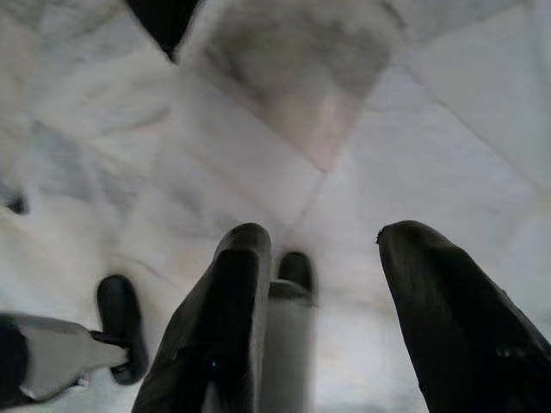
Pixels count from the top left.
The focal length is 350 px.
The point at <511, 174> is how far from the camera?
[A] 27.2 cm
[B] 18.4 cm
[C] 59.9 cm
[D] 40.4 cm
C
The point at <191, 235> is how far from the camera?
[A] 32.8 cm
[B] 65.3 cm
B
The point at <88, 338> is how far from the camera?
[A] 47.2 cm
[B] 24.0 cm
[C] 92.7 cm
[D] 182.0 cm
A
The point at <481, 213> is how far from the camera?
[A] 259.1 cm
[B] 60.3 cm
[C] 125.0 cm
B
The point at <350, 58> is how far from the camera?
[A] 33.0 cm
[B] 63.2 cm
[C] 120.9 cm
B
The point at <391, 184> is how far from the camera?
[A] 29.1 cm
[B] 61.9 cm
B
